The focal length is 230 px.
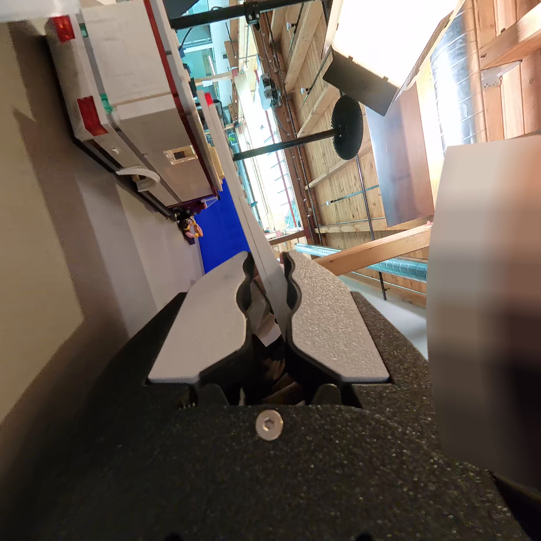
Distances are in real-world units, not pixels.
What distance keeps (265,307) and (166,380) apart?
0.390 ft

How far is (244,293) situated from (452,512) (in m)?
0.08

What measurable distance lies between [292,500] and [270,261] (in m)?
0.09

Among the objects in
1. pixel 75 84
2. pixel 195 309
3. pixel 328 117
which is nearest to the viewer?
pixel 195 309

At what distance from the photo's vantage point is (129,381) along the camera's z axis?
6.2cm

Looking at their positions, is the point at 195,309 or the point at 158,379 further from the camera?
the point at 195,309

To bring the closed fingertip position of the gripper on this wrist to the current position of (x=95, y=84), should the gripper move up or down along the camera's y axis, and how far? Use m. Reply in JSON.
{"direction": "up", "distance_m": 0.086}

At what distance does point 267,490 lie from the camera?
1.61 inches

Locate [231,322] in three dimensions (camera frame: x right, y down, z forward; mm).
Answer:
(-14, 18, 80)

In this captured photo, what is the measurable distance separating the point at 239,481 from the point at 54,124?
16.4 cm

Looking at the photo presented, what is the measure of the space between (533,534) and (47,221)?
1.248 ft

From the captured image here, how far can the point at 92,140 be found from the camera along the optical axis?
0.418 feet

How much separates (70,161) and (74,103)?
0.104 ft

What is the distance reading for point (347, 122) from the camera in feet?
5.12

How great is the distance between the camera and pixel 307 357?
0.224 ft

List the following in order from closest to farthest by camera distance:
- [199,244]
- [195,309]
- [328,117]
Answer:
1. [195,309]
2. [199,244]
3. [328,117]

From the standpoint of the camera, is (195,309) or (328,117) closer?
(195,309)

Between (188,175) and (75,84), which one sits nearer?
(75,84)

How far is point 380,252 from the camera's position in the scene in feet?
6.70

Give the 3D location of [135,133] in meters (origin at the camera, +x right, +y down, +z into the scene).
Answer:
(-0.077, -0.078, 0.129)

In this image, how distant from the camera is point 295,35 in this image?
181.90 inches

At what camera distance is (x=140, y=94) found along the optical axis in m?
0.12

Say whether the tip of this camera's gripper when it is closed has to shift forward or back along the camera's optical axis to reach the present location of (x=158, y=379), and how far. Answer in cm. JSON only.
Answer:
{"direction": "back", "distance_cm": 8.2}

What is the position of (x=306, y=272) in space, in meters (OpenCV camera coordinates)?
(0.017, 0.001, 0.106)

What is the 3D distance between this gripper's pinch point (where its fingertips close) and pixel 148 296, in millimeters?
87

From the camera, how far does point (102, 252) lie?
0.388 feet

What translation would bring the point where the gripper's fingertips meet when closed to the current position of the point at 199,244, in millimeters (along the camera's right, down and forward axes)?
(-125, -36, 259)
